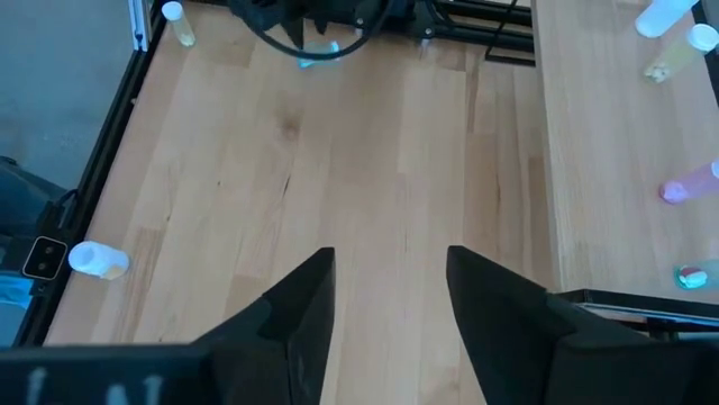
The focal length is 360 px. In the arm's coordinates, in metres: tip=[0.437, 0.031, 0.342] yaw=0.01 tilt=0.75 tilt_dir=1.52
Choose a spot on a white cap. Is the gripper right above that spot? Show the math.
White cap: pixel (702, 35)
Spot straight below the gripper: (351, 325)
Offset right in the picture ~ 0.328 m
Offset up in the picture ~ 0.254 m
Picture right, in the arm's axes = (cos(yaw), sin(yaw)) = (cos(0.01), sin(0.01)) = (1.000, 0.010)
Picture up, in the arm's axes = (-sin(yaw), cos(yaw)) = (-0.010, 1.000)
Move = offset right * picture right + offset up * picture up = 0.328 * (1.000, 0.010) + 0.254 * (-0.010, 1.000) = (0.325, 0.257) m
New position = tip + move = (0.437, 0.031) + (0.325, 0.257) = (0.762, 0.288) m
Length of the move = sqrt(0.325**2 + 0.257**2) = 0.414 m
Lined up (within 0.02 m)? 0.414 >= 0.02, so no
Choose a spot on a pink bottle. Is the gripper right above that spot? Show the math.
Pink bottle: pixel (698, 185)
Spot straight below the gripper: (351, 325)
Offset right in the picture ~ 0.302 m
Offset up in the picture ~ 0.110 m
Picture right, in the arm's axes = (cos(yaw), sin(yaw)) = (cos(0.01), sin(0.01)) = (1.000, 0.010)
Picture up, in the arm's axes = (-sin(yaw), cos(yaw)) = (-0.010, 1.000)
Move = offset right * picture right + offset up * picture up = 0.302 * (1.000, 0.010) + 0.110 * (-0.010, 1.000) = (0.301, 0.113) m
New position = tip + move = (0.437, 0.031) + (0.301, 0.113) = (0.738, 0.144) m
Length of the move = sqrt(0.301**2 + 0.113**2) = 0.322 m
Lined up (within 0.02 m)? 0.322 >= 0.02, so no
